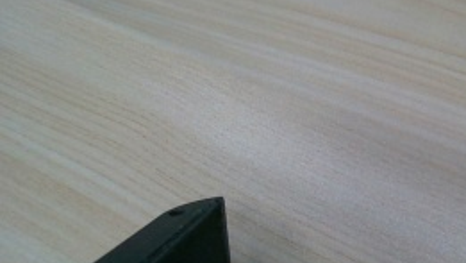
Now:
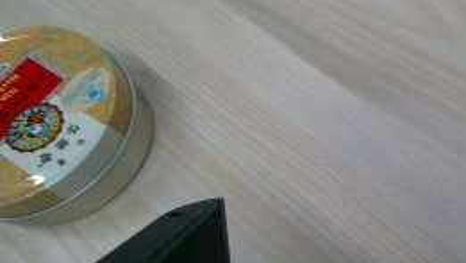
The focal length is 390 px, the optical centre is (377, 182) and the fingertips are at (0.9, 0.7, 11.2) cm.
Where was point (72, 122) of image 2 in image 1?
out of view
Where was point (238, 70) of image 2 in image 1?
[21, 41]
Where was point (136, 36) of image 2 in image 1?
out of view
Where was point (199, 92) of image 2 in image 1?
out of view
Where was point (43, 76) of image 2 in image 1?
out of view
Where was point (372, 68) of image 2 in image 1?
[187, 16]
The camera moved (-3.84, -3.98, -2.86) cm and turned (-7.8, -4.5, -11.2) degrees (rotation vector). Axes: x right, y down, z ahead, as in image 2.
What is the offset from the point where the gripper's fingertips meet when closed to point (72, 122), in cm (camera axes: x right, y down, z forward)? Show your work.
Match in image 1: out of view, so can't triangulate
Estimated depth ≈ 12.7 cm
Right of the camera ≈ -10.1 cm
Down from the camera ≈ -2.0 cm
From the fingertips = (right, down, depth) - fingertips = (-10.1, -2.0, 12.7) - (0.9, 0.7, 11.2) = (-11.0, -2.7, 1.5) cm
Is that point where the fingertips would close? no
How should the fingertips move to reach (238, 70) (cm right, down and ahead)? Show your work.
Match in image 1: (21, 41)
Lens distortion: small
Corrected for the turn = (21, 41) rotated by (7.8, 4.5, 11.2) degrees = (89, -77)
Shift in x = 89 - 238 = -149 px
Pixels from centre = 89 - 377 = -288 px
Depth = (focal length · move right - pixels from centre · move ahead) / shift = (390 · (-3.84) - (-288) · (-2.86)) / (-149) = (-1497.6 - 823.68) / (-149) = -2321.28 / (-149) = 15.6 cm
Right of the camera = (x - centre x) · depth / focal length = (238 - 377) · 15.6 / 390 = -5.6 cm
Down from the camera = (y - centre y) · depth / focal length = (70 - 182) · 15.6 / 390 = -4.5 cm
From the fingertips = (right, down, depth) - fingertips = (-5.6, -4.5, 15.6) - (0.9, 0.7, 11.2) = (-6.5, -5.2, 4.4) cm
Is that point where the fingertips would close? no
